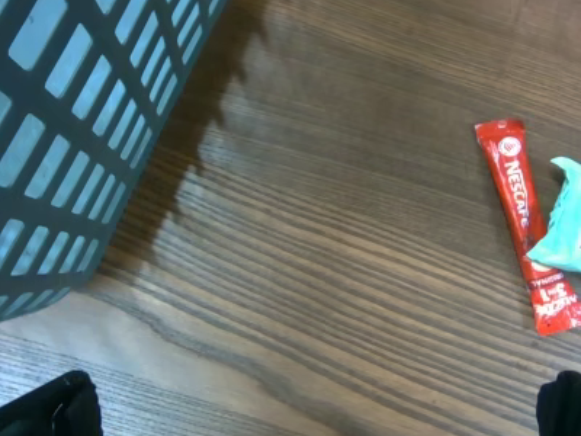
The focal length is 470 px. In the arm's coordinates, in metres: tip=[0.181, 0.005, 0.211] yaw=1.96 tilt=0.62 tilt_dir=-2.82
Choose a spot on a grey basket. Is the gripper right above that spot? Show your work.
Grey basket: at (26, 60)
Spot straight below the gripper: (308, 332)
Offset right in the image ~ -0.094 m
Offset up in the image ~ 0.094 m
Image right, in the arm's axes = (cos(yaw), sin(yaw)) = (cos(1.96), sin(1.96)) = (-0.379, 0.925)
Image up, in the arm's axes = (-sin(yaw), cos(yaw)) = (-0.925, -0.379)
Move = offset right * image right + offset up * image up = -0.094 * (-0.379, 0.925) + 0.094 * (-0.925, -0.379) = (-0.051, -0.123) m
Goal = tip + move = (0.181, 0.005) + (-0.051, -0.123) = (0.130, -0.118) m
Distance to move = sqrt((-0.051)**2 + (-0.123)**2) = 0.133 m
Lined up (within 0.02 m)? 0.133 >= 0.02, so no
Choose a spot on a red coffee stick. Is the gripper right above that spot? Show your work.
Red coffee stick: at (501, 134)
Spot straight below the gripper: (308, 332)
Offset right in the image ~ 0.135 m
Offset up in the image ~ 0.139 m
Image right, in the arm's axes = (cos(yaw), sin(yaw)) = (cos(1.96), sin(1.96)) = (-0.379, 0.925)
Image up, in the arm's axes = (-sin(yaw), cos(yaw)) = (-0.925, -0.379)
Move = offset right * image right + offset up * image up = 0.135 * (-0.379, 0.925) + 0.139 * (-0.925, -0.379) = (-0.180, 0.072) m
Goal = tip + move = (0.181, 0.005) + (-0.180, 0.072) = (0.001, 0.077) m
Distance to move = sqrt((-0.180)**2 + 0.072**2) = 0.194 m
Lined up (within 0.02 m)? 0.194 >= 0.02, so no
